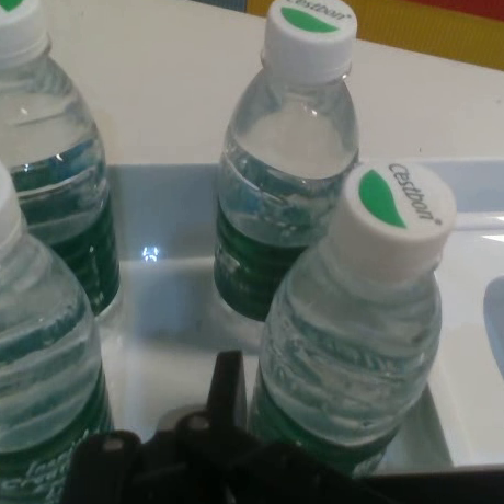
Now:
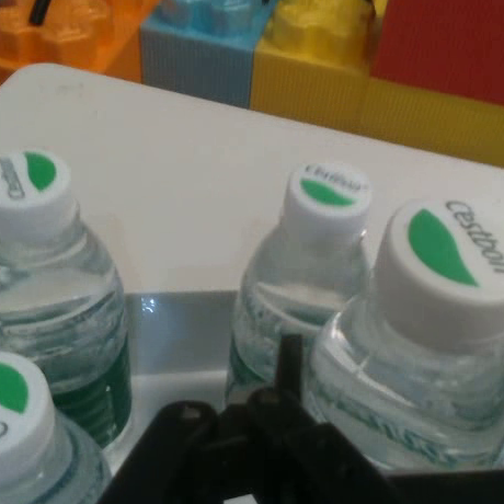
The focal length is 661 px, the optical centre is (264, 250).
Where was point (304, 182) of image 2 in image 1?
[284, 10]
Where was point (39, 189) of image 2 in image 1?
[6, 9]
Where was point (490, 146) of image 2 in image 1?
[495, 67]
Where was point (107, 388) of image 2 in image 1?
[91, 249]
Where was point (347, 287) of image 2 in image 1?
[332, 134]
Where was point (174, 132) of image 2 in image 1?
[167, 34]
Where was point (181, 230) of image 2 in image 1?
[173, 128]
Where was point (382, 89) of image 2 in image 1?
[386, 7]
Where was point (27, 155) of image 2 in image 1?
out of view
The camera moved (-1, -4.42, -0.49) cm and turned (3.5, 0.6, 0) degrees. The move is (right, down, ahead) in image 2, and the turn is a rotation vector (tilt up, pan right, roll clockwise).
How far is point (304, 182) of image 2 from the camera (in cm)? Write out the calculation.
Same point in image 1: (284, 10)
Lens distortion: small
Without the rotation = (284, 10) rotated by (-3.5, -0.6, 0) degrees = (277, 55)
Shift in y = 55 - 182 = -127 px
Pixels from centre = 55 - 250 = -195 px
Depth = (focal length * move down - pixels from centre * move ahead) / shift = (661 * (-4.42) - (-195) * (-0.49)) / (-127) = (-2921.62 - 95.55) / (-127) = -3017.17 / (-127) = 23.8 cm
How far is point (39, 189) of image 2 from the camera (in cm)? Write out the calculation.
Same point in image 1: (6, 9)
Lens distortion: small
Without the rotation = (6, 9) rotated by (-3.5, -0.6, 0) degrees = (3, 53)
Shift in y = 53 - 189 = -136 px
Pixels from centre = 53 - 250 = -197 px
Depth = (focal length * move down - pixels from centre * move ahead) / shift = (661 * (-4.42) - (-197) * (-0.49)) / (-136) = (-2921.62 - 96.53) / (-136) = -3018.15 / (-136) = 22.2 cm
